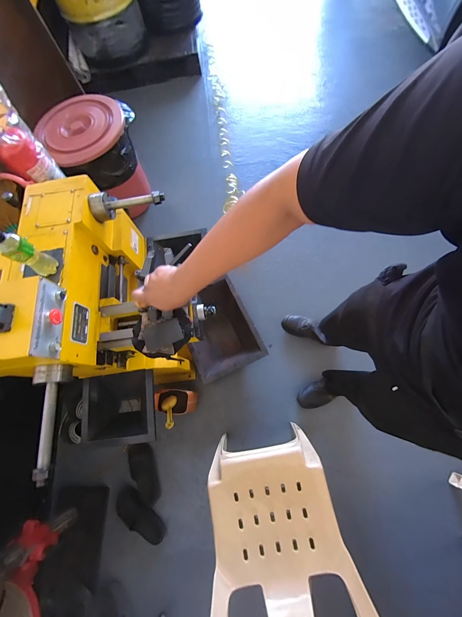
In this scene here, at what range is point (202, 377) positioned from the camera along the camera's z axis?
3.850 ft

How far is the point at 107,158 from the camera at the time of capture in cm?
127.1

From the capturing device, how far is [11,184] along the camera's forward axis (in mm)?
1009

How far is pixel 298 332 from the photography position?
1302mm

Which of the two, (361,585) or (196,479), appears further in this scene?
(196,479)

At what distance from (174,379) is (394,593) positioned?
1.239m

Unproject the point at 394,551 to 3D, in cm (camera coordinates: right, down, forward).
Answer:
(66.6, 98.6, 99.7)

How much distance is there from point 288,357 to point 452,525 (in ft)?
3.031

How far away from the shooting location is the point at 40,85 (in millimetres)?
1581

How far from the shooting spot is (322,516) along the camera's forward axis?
0.752 meters

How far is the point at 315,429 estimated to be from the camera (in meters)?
1.168

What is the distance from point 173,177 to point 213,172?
283 mm

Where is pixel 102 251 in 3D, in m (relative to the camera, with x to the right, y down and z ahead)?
(-0.469, -0.208, 0.896)

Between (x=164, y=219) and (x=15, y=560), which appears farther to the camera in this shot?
(x=164, y=219)

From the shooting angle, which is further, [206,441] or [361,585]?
[206,441]

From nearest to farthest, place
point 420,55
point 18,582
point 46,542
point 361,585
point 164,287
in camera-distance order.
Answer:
point 164,287 < point 361,585 < point 18,582 < point 46,542 < point 420,55

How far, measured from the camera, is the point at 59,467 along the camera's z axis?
1.130 meters

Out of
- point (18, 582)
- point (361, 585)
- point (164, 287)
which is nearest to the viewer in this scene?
point (164, 287)

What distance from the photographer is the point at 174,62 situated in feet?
6.765

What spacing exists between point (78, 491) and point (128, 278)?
0.988m

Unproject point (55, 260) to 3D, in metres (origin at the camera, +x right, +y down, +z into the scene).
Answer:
(-0.507, -0.140, 0.710)

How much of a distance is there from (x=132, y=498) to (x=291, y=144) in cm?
230.2

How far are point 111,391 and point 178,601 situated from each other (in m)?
0.866
